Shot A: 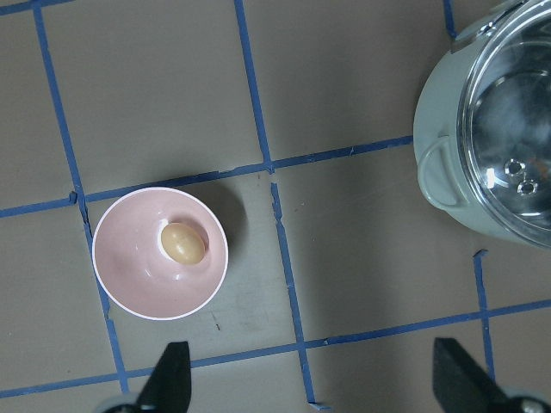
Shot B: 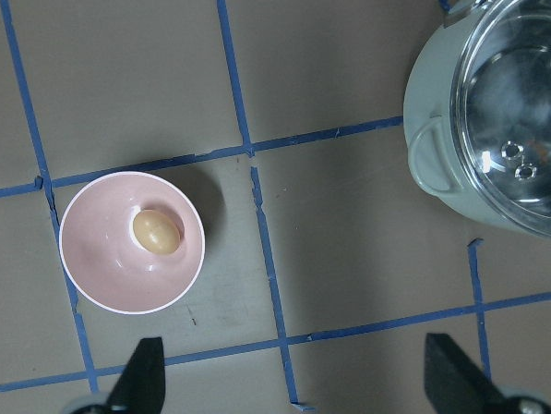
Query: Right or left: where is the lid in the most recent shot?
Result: right
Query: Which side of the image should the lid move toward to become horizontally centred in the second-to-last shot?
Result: left
